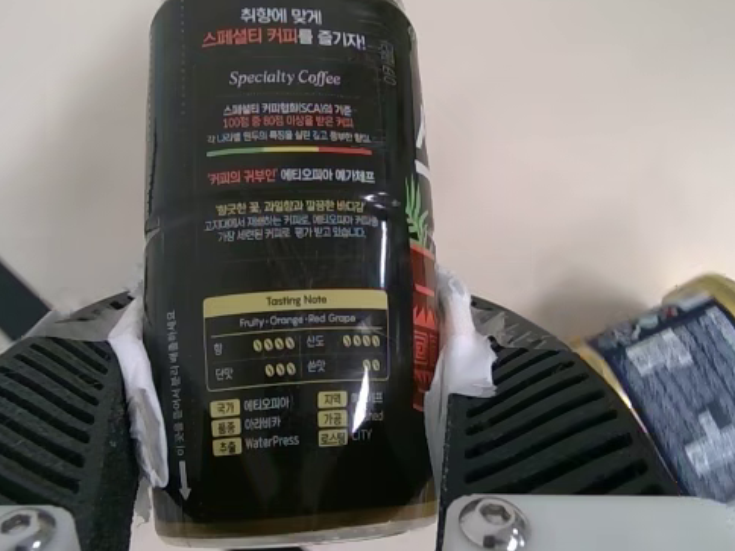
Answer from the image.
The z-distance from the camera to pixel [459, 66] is 263 millimetres.
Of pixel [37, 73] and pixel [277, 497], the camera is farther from pixel [37, 73].
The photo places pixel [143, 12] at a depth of 263 millimetres.
